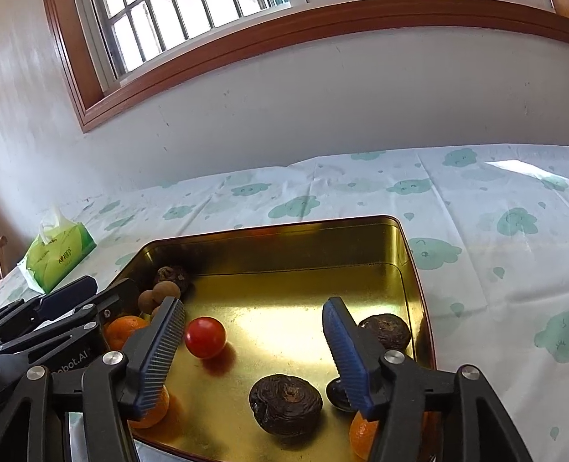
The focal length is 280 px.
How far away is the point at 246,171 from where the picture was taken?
0.516m

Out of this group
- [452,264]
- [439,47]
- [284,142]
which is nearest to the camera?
[452,264]

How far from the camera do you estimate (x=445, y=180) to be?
0.322 m

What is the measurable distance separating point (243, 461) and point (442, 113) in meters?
0.612

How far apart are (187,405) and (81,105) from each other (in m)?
0.941

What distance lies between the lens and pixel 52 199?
3.316ft

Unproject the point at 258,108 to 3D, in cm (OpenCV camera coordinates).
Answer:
(-5.3, -26.9, 57.5)

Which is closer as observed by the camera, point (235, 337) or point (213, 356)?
point (213, 356)

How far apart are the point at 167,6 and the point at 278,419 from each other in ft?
3.458

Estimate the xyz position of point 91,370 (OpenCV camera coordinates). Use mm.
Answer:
(-55, 42, 60)

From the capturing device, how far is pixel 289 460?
0.113 metres

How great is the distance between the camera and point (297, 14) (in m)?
0.430

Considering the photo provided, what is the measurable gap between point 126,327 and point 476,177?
1.385 ft

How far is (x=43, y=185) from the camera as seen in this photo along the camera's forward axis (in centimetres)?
97.7

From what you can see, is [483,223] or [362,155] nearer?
[483,223]

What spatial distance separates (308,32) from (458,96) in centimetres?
32.4

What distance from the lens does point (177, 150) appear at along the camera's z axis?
2.252 ft

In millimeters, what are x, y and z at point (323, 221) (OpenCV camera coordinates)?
(30, -7, 216)

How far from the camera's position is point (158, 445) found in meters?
0.086

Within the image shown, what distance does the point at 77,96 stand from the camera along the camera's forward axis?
2.127 ft

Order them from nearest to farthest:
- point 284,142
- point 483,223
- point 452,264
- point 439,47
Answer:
point 452,264, point 483,223, point 439,47, point 284,142

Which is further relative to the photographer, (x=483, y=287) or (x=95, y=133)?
(x=95, y=133)

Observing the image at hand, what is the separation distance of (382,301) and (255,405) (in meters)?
0.120
